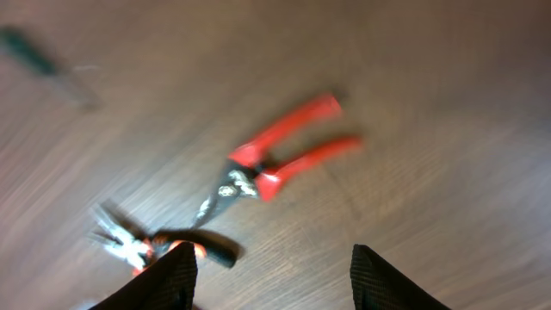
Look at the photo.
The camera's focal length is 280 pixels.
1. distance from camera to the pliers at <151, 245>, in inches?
11.2
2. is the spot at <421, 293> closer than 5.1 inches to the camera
yep
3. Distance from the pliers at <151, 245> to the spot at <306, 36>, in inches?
9.9
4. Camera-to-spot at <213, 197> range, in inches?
10.5
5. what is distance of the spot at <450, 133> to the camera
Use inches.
8.6
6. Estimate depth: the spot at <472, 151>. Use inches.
8.6
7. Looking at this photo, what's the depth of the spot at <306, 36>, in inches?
9.4
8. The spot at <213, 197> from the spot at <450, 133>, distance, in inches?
8.3
